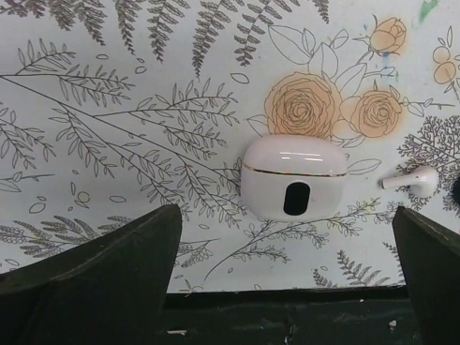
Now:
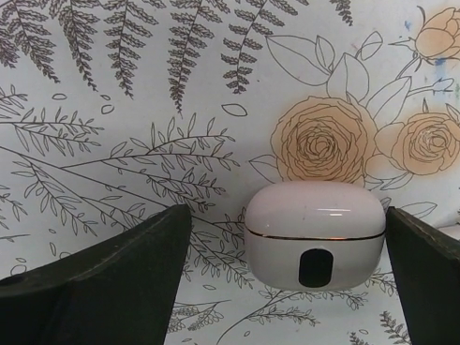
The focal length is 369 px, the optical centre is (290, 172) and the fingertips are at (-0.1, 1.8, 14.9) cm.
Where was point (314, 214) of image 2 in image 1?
[297, 157]
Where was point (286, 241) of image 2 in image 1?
[276, 175]
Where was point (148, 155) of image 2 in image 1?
[168, 109]
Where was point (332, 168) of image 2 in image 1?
[308, 128]
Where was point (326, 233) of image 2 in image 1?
[306, 170]
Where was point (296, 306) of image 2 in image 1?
[273, 244]
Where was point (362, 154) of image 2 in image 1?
[330, 118]
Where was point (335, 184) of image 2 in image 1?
[312, 138]
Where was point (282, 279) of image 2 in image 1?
[270, 208]
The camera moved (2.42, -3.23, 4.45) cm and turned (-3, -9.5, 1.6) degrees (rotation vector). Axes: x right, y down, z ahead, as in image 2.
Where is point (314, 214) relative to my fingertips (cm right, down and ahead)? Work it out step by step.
Same point in image 1: (297, 157)
Lens distortion: small
Corrected for the turn = (297, 157) rotated by (3, 9.5, -1.6) degrees = (358, 136)
Disparity in y = 136 − 214 = -78 px
Pixels from centre = 136 − 172 = -36 px
Depth = (focal length × move down − pixels from centre × move ahead) / disparity = (369 × (-3.23) − (-36) × 4.45) / (-78) = (-1191.87 − (-160.2)) / (-78) = -1031.67 / (-78) = 13.2 cm
Right of the camera = (x − centre x) × depth / focal length = (314 − 290) × 13.2 / 369 = 0.9 cm
Down from the camera = (y − centre y) × depth / focal length = (214 − 172) × 13.2 / 369 = 1.5 cm
From the fingertips = (right, down, depth) − fingertips = (0.9, 1.5, 13.2) − (-0.1, 1.8, 14.9) = (1.0, -0.3, -1.7) cm
Between the fingers? maybe
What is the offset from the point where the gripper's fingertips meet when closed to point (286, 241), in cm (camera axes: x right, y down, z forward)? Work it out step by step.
Same point in image 1: (276, 175)
Lens distortion: small
Corrected for the turn = (276, 175) rotated by (3, 9.5, -1.6) degrees = (337, 155)
Disparity in y = 155 − 241 = -86 px
Pixels from centre = 155 − 172 = -17 px
Depth = (focal length × move down − pixels from centre × move ahead) / disparity = (369 × (-3.23) − (-17) × 4.45) / (-86) = (-1191.87 − (-75.65)) / (-86) = -1116.22 / (-86) = 13.0 cm
Right of the camera = (x − centre x) × depth / focal length = (286 − 290) × 13.0 / 369 = -0.1 cm
Down from the camera = (y − centre y) × depth / focal length = (241 − 172) × 13.0 / 369 = 2.4 cm
From the fingertips = (right, down, depth) − fingertips = (-0.1, 2.4, 13.0) − (-0.1, 1.8, 14.9) = (0.0, 0.6, -1.9) cm
Between the fingers? maybe
